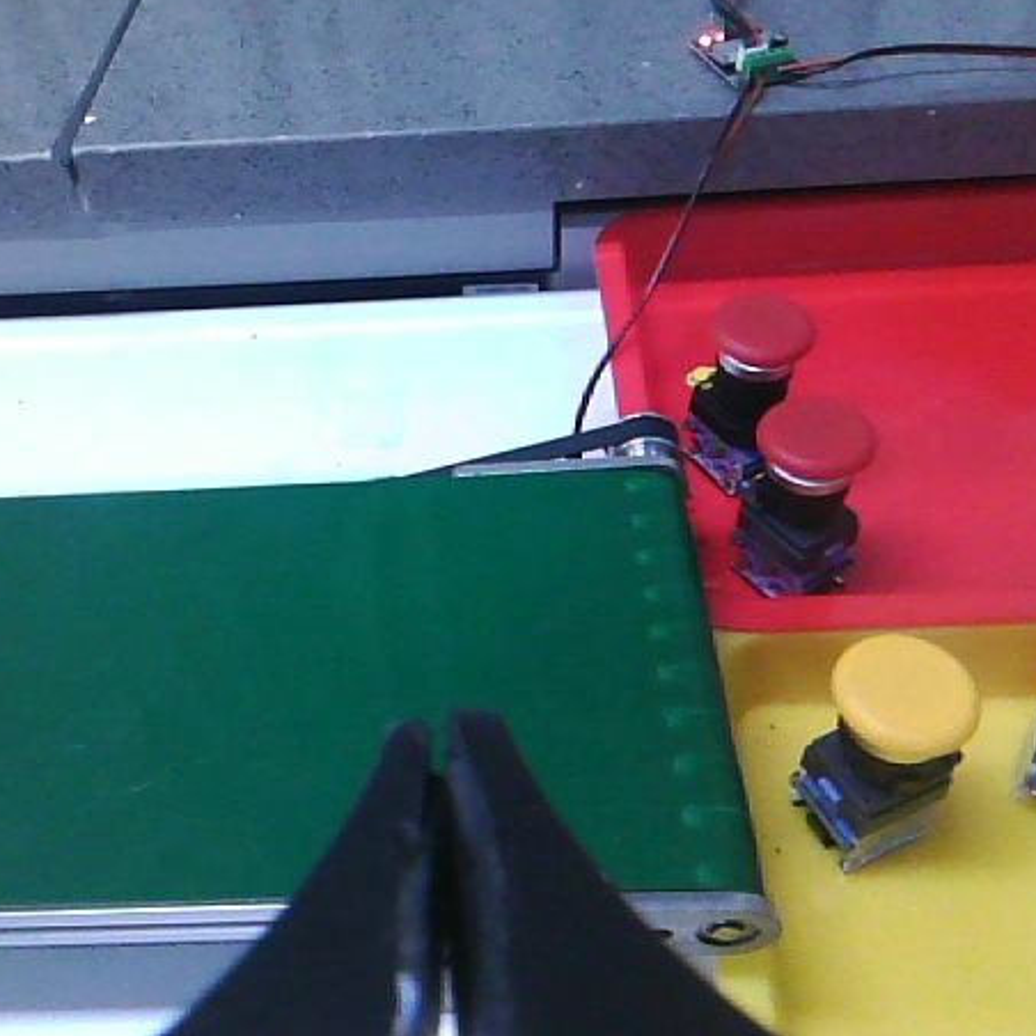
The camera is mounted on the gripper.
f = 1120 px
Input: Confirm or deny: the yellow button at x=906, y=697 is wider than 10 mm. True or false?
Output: true
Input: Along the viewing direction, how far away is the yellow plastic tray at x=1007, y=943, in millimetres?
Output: 326 mm
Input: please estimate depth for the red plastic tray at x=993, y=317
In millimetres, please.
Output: 514 mm
